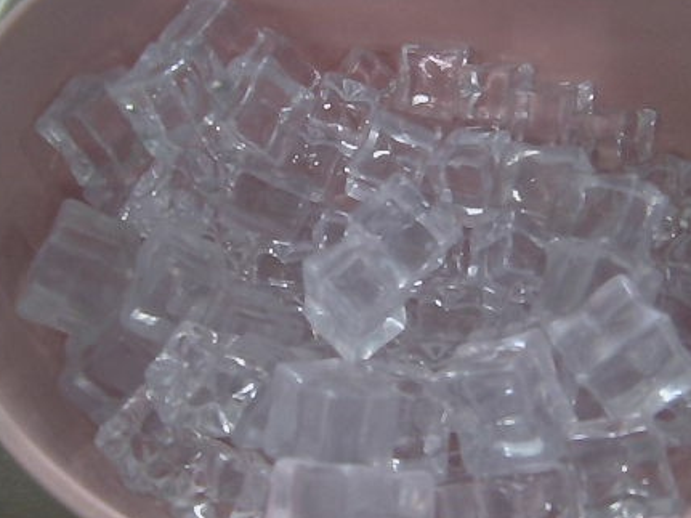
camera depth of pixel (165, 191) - 7.8 inches.
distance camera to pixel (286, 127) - 8.5 inches.
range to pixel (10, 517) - 8.3 inches.
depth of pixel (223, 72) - 8.3 inches.
